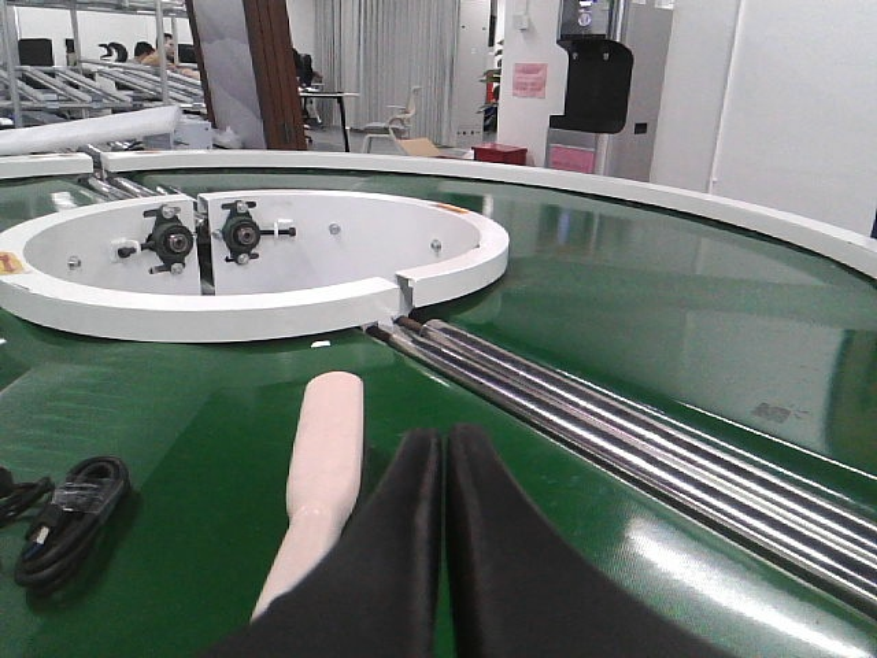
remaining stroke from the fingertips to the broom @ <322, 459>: 200mm.
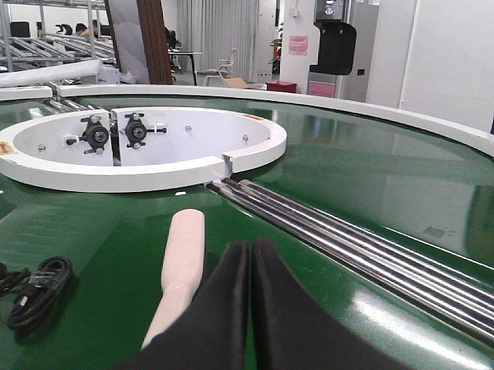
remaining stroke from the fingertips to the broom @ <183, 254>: 206mm.
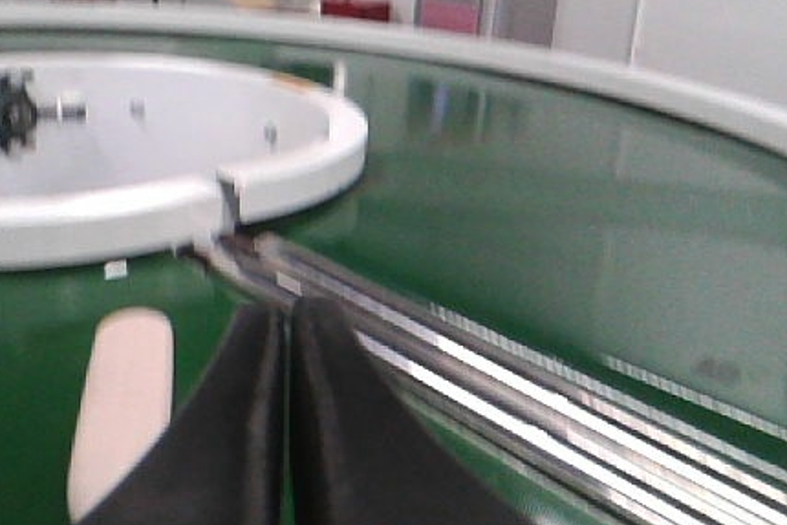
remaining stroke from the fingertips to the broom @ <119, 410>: 206mm.
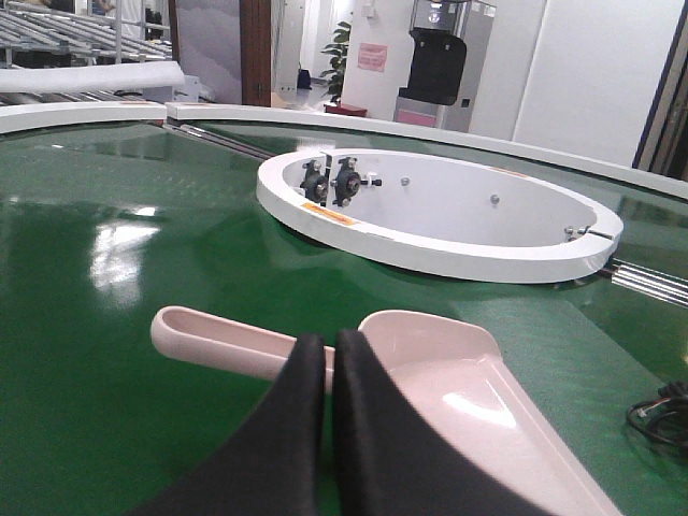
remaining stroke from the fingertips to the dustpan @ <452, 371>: 266mm.
